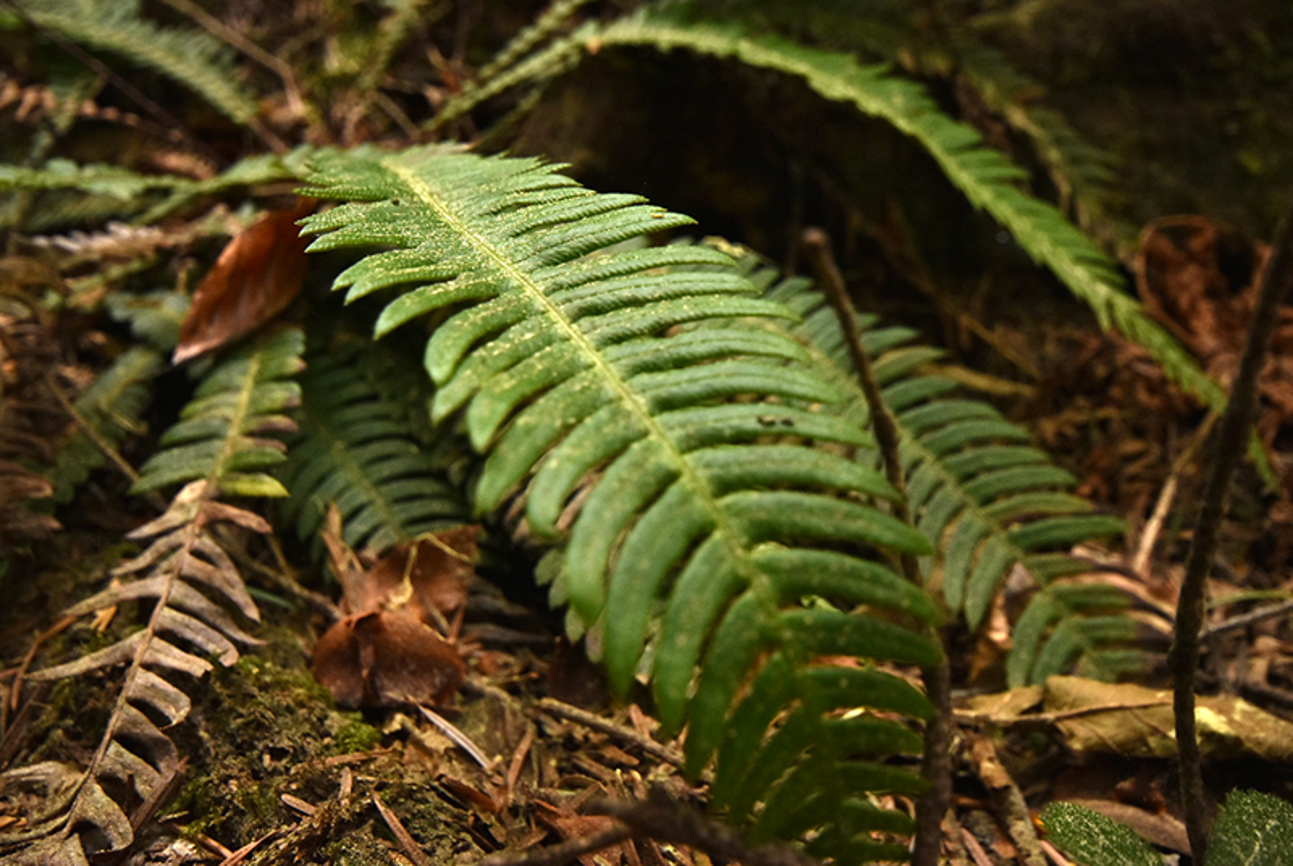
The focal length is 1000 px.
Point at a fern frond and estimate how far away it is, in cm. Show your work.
Position in the image: (660, 469)
Edges: (422, 149), (907, 828)
Size in pixels = sqrt((907 - 422)^2 + (828 - 149)^2) = 834 px
Physical size: about 21.1 cm
Distance from the camera = focal length * physical size / size in pixels = 1000 * 21.1 / 834 = 25.3 cm
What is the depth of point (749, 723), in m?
0.230
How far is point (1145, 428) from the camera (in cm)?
51.3
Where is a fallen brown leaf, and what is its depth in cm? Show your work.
Position in the image: (396, 621)
Edges: (361, 705), (437, 533)
Size in pixels = sqrt((437 - 361)^2 + (705 - 533)^2) = 188 px
Physical size: about 6.5 cm
Distance from the camera = focal length * physical size / size in pixels = 1000 * 6.5 / 188 = 34.6 cm
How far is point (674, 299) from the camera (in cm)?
28.9
